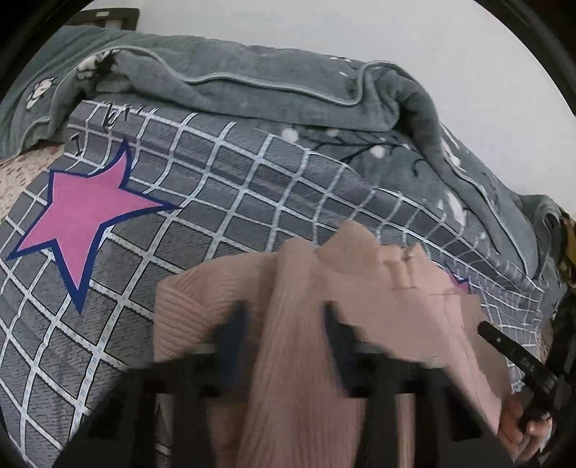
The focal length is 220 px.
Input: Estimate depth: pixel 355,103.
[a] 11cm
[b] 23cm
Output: b
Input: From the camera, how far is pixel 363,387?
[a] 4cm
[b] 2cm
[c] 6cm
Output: c
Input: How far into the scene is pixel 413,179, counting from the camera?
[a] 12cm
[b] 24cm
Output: b
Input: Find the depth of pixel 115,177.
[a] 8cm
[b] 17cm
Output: b
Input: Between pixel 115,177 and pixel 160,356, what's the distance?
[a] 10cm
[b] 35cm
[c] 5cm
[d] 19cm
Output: d
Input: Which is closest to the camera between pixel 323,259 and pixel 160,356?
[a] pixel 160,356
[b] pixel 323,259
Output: a
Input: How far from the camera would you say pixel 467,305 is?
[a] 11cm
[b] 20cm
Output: b
